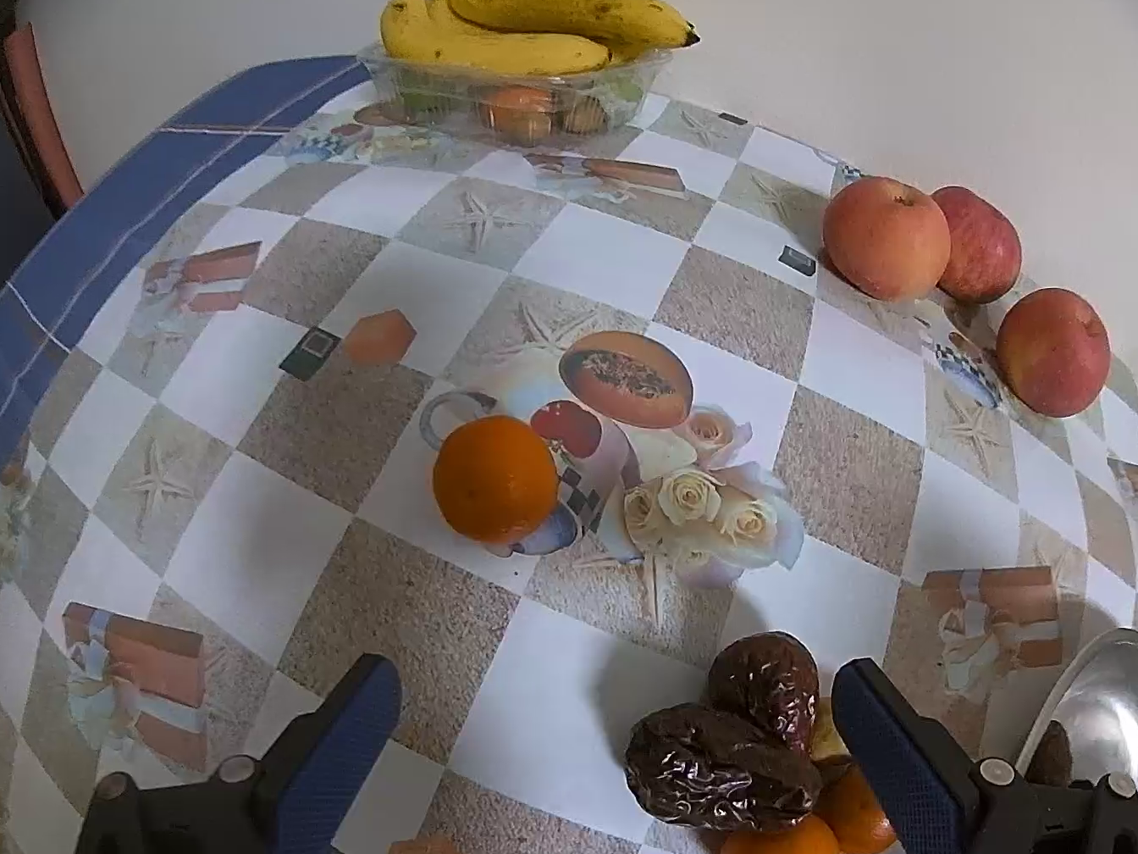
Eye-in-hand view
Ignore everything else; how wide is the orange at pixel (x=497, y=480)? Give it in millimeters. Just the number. 37
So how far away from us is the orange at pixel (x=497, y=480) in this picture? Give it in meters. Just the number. 0.145
